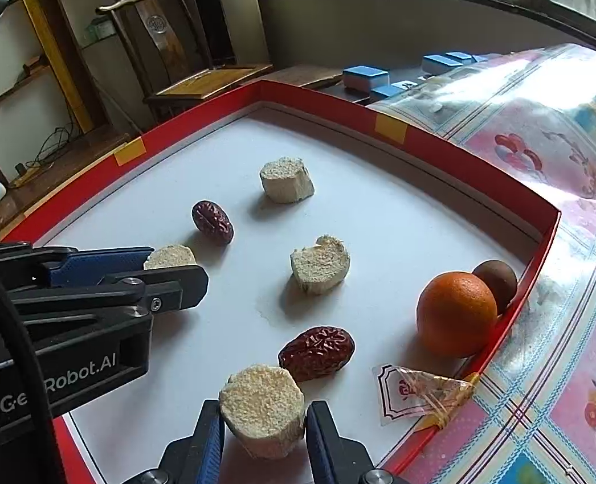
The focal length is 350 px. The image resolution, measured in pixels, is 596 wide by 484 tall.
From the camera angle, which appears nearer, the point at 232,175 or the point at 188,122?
the point at 232,175

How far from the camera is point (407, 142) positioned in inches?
8.97

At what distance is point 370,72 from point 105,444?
0.38m

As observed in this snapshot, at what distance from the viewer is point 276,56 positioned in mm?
1795

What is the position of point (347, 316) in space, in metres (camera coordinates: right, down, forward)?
(0.022, 0.032, 0.152)

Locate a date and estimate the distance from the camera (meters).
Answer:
(318, 352), 0.127 meters

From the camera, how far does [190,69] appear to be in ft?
4.96

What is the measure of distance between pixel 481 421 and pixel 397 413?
0.05 meters

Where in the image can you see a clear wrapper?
(422, 392)

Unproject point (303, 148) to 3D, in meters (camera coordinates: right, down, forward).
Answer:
(0.005, -0.069, 0.252)

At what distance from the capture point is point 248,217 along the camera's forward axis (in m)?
0.20

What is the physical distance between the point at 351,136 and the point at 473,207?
106 mm

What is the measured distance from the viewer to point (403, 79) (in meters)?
0.36

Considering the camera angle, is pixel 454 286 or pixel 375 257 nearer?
pixel 454 286

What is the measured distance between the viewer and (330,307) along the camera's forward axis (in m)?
0.15

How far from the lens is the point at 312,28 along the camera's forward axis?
153.6 centimetres

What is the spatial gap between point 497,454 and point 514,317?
5.5 cm

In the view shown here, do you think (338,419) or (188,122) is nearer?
(338,419)

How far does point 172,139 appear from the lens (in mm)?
266
